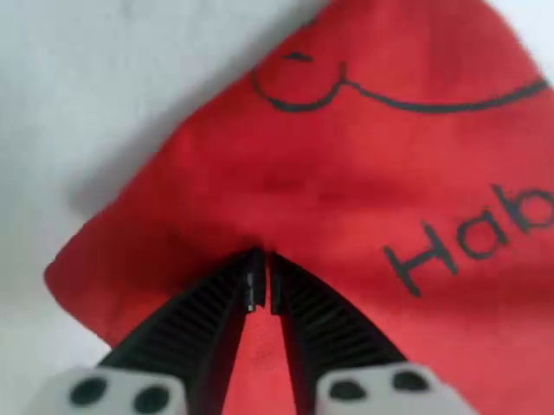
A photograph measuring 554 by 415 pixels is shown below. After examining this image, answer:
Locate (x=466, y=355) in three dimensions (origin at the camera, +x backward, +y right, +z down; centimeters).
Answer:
(-14.2, 6.5, 5.4)

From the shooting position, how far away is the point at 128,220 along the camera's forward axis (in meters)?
0.125

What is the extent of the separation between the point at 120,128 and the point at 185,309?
0.062m

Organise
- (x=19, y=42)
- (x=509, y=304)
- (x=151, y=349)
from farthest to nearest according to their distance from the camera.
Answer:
(x=509, y=304)
(x=19, y=42)
(x=151, y=349)

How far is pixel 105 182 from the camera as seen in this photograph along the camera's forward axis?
0.423 feet

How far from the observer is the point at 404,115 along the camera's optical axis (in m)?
0.120

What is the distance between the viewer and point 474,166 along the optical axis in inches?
4.95

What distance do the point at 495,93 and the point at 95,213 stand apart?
13.3 cm

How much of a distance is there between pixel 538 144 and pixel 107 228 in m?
0.141

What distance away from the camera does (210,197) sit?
122 mm

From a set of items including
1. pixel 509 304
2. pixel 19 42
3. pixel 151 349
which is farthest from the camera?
pixel 509 304

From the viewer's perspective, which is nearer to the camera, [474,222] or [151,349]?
[151,349]

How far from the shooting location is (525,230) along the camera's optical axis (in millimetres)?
133

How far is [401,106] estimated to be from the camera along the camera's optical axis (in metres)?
0.119

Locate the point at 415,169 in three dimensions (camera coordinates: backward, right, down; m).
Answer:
(-0.124, 0.041, -0.012)

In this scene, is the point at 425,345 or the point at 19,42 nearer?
the point at 19,42

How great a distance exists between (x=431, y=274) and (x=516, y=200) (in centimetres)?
3.7

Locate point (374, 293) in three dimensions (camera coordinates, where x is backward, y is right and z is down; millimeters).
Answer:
(-136, 31, 30)

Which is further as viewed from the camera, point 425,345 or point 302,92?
point 425,345

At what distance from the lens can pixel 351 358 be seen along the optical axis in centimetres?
8.6

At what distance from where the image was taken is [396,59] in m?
0.117

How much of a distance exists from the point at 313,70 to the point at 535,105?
0.235 feet

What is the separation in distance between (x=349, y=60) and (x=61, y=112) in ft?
0.293
